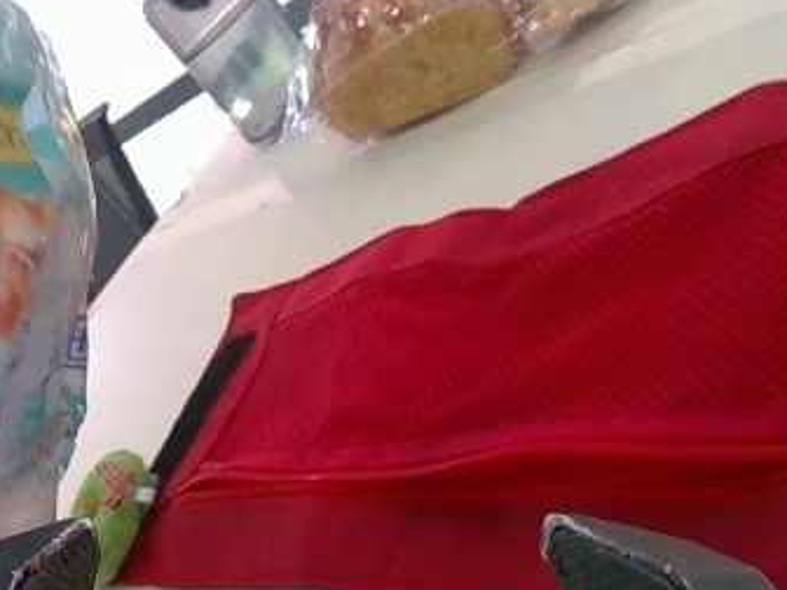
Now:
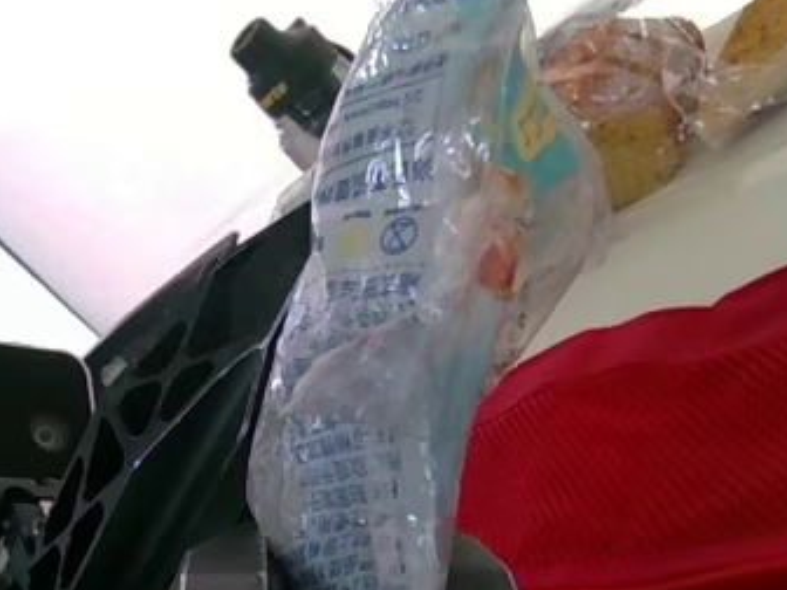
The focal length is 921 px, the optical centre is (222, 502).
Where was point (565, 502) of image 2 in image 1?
[361, 389]
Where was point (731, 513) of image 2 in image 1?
[491, 403]
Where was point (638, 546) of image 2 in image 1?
[413, 431]
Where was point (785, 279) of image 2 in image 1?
[575, 185]
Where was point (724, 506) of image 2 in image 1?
[487, 396]
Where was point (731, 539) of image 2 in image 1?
[487, 426]
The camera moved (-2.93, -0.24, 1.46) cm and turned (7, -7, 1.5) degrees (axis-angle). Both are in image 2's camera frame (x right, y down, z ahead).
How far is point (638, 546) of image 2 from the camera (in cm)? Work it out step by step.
Same point in image 1: (413, 431)
Lens distortion: small
With the camera's turn undone = (413, 431) rotated by (-7, 7, -1.5) degrees = (533, 537)
Shift in x = 533 - 638 = -105 px
Pixels from centre = 533 - 222 = 311 px
Depth = (focal length · move right - pixels from centre · move ahead) / shift = (921 · (-2.93) - 311 · 1.46) / (-105) = (-2698.53 - 454.06) / (-105) = -3152.59 / (-105) = 30.0 cm
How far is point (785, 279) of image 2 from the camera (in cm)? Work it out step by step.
Same point in image 1: (575, 185)
Lens distortion: too large to triangulate
Depth by eye ≈ 33.1 cm
